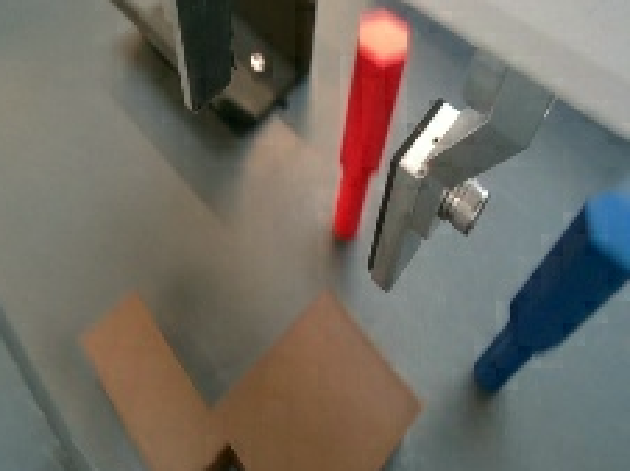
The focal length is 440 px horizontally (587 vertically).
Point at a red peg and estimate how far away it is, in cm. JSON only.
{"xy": [383, 40], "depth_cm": 17.5}
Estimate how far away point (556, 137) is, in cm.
29.1
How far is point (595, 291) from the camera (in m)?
0.146
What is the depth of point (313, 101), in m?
0.304
